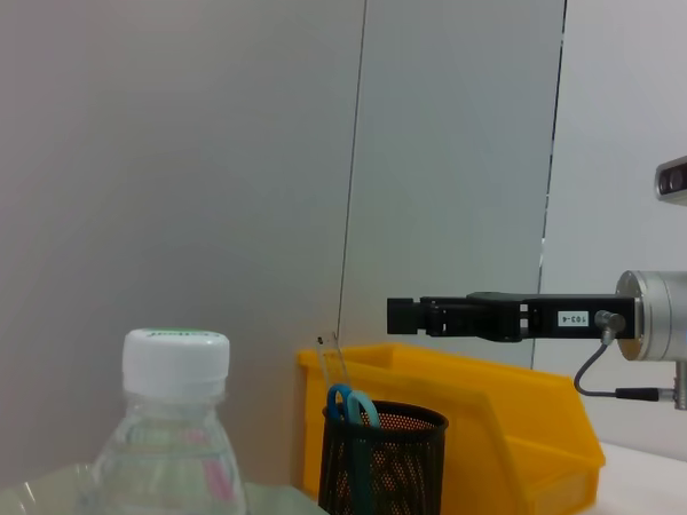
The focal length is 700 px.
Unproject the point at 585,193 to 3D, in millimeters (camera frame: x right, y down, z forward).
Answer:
(316, -83, 918)

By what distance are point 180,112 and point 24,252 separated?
0.14 m

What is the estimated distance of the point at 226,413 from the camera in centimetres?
54.0

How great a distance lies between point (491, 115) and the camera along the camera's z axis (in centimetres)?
82.0

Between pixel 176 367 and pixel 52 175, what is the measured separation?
0.864 ft

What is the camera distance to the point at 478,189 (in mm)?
810

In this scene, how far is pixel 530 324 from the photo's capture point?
0.44 metres

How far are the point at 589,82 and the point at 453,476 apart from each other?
61.9 centimetres

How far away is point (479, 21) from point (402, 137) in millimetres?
195

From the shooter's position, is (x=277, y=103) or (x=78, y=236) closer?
(x=78, y=236)

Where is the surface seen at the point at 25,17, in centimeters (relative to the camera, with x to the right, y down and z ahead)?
(-18.5, -14.0, 40.9)

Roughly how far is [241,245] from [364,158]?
0.17 m

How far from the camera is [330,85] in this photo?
0.61 meters

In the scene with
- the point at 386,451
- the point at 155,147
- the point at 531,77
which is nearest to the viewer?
the point at 386,451

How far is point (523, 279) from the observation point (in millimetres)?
914

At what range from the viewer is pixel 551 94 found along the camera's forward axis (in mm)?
933

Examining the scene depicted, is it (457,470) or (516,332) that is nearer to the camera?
(516,332)

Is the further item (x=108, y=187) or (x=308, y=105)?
(x=308, y=105)

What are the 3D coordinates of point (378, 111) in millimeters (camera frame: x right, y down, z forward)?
(33, -138, 660)

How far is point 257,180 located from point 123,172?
11.8cm

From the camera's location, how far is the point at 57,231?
1.408 ft

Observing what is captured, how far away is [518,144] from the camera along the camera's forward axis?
0.88m

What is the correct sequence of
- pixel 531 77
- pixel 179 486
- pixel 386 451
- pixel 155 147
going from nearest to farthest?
pixel 179 486, pixel 386 451, pixel 155 147, pixel 531 77
